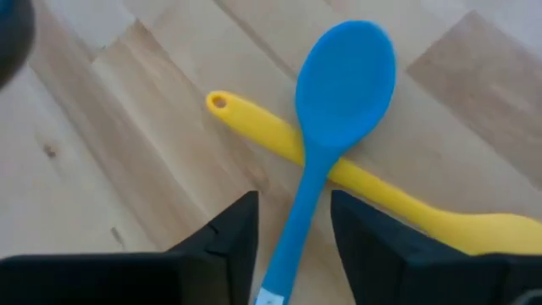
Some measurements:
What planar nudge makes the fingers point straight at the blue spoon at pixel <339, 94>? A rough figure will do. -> right by 20 mm and up by 39 mm
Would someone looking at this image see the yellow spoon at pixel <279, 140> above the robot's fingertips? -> yes
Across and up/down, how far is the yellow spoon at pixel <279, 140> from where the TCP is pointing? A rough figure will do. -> left by 7 mm and up by 15 mm
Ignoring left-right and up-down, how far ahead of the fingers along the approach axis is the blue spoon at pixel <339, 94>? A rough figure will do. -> roughly 31 mm
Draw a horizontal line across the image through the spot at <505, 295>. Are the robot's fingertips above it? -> yes
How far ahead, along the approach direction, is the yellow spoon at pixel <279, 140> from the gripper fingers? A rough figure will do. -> roughly 36 mm
